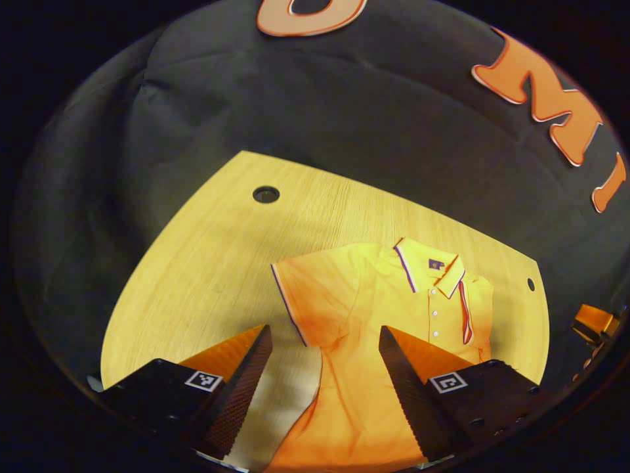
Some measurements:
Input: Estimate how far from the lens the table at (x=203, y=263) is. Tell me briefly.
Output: Roughly 305 mm from the viewpoint.
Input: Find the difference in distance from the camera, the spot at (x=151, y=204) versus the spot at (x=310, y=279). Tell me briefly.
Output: Around 208 mm deeper.
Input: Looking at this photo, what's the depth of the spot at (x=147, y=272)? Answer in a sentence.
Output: I'd say 266 mm.
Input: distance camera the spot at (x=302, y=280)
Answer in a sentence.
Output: I'd say 320 mm.
